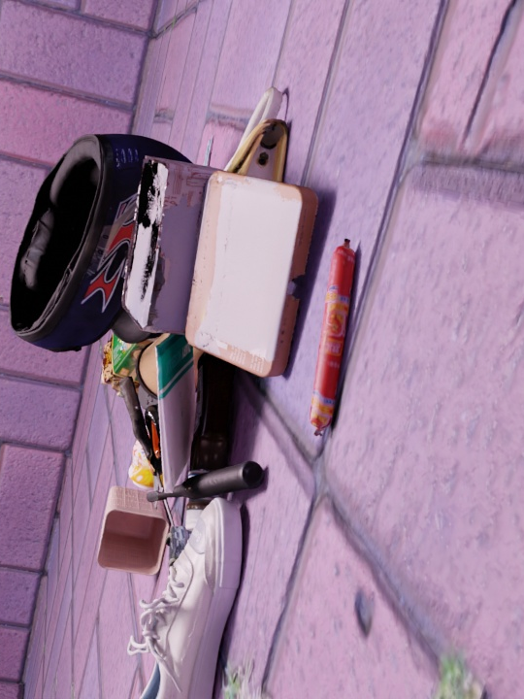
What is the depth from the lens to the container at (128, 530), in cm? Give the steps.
Edge pixels: (141, 489), (127, 572)
True span parallel to the image plane ~ 12.0 cm
Span in pixels = sqrt((141 - 127)**2 + (572 - 489)**2) = 84 px
Focal length ~ 890 px
Depth = focal length * true span / span in pixels = 890 * 12.0 / 84 = 127.1 cm
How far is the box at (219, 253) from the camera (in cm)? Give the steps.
Edge pixels: (236, 173), (201, 351)
True span parallel to the image plane ~ 18.2 cm
Span in pixels = sqrt((236 - 201)**2 + (351 - 173)**2) = 181 px
Depth = focal length * true span / span in pixels = 890 * 18.2 / 181 = 89.5 cm
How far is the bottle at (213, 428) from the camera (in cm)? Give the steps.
Edge pixels: (209, 354), (194, 518)
True span parallel to the image plane ~ 18.2 cm
Span in pixels = sqrt((209 - 194)**2 + (518 - 354)**2) = 165 px
Depth = focal length * true span / span in pixels = 890 * 18.2 / 165 = 98.2 cm
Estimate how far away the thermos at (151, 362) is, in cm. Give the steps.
Edge pixels: (150, 392), (203, 350)
True span parallel to the image plane ~ 8.7 cm
Span in pixels = sqrt((203 - 150)**2 + (392 - 350)**2) = 68 px
Depth = focal length * true span / span in pixels = 890 * 8.7 / 68 = 113.9 cm
